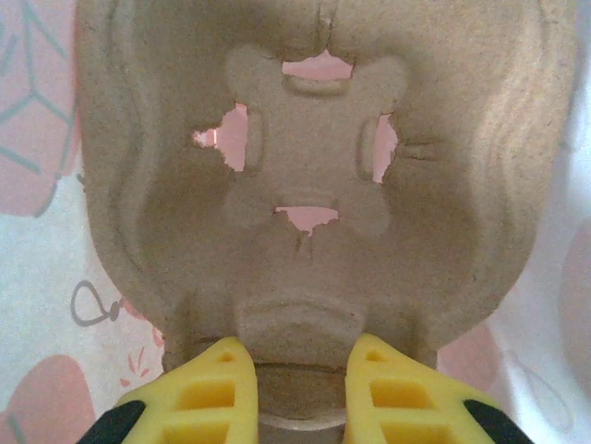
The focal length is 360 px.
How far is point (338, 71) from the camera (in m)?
0.110
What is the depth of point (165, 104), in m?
0.089
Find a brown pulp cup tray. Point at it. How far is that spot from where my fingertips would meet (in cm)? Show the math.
Where the fingertips would meet: at (302, 360), depth ~ 9.3 cm
Brown pulp cup tray: at (315, 185), depth ~ 11.9 cm
Forward = object depth - fingertip depth = 11.9 - 9.3 = 2.6 cm
Right of the fingertips ~ 0.5 cm
Down from the fingertips ~ -4.8 cm
Straight-line distance = sqrt(forward**2 + right**2 + down**2) = sqrt(2.6**2 + 0.5**2 + (-4.8)**2) = 5.5 cm
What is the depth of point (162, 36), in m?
0.084
